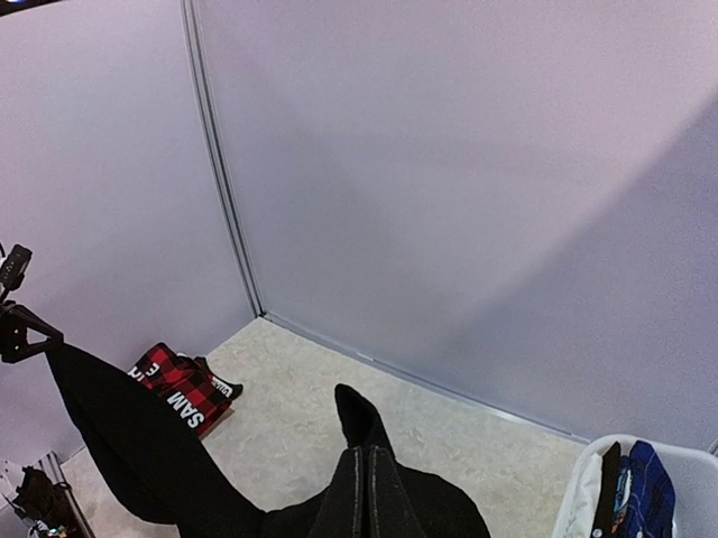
Input: i need the depth for the spot at pixel column 373, row 259
A) 742 mm
B) 1045 mm
Output: A) 742 mm
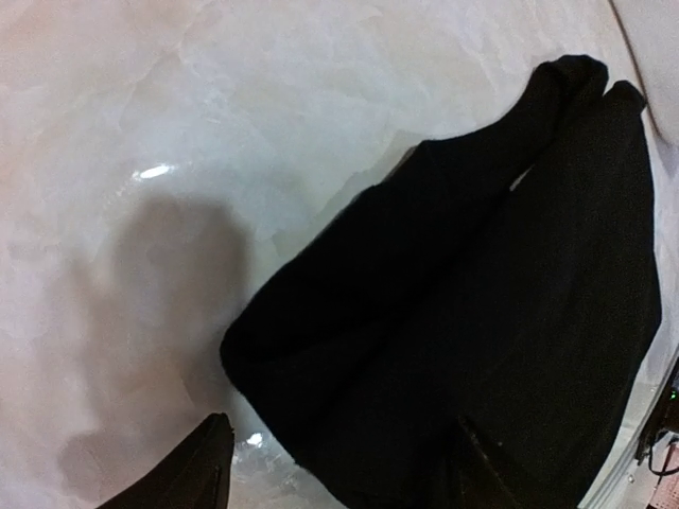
Input: i need the depth for the spot at pixel column 116, row 79
A) 15 mm
B) 84 mm
C) 47 mm
D) 26 mm
Output: B) 84 mm
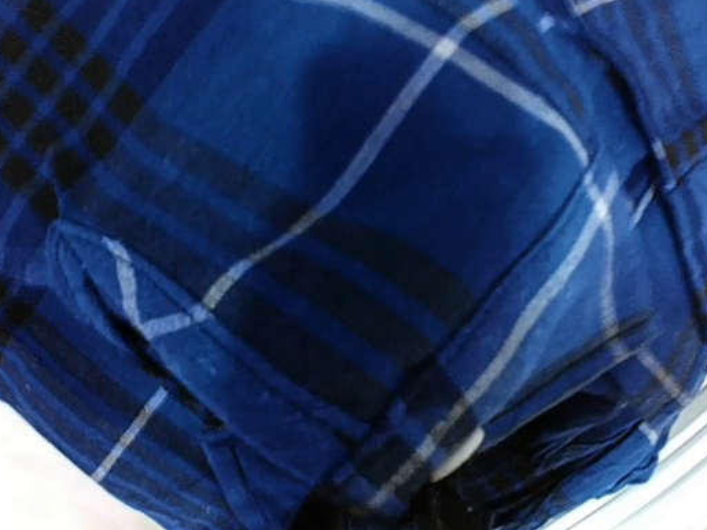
Input: i need the depth for the spot at pixel column 254, row 254
A) 82 mm
B) 154 mm
Output: A) 82 mm
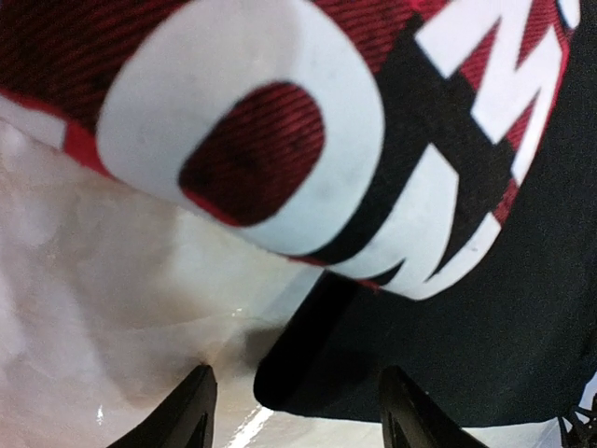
Input: i need the depth for the spot at pixel column 353, row 426
A) 68 mm
B) 130 mm
Output: B) 130 mm
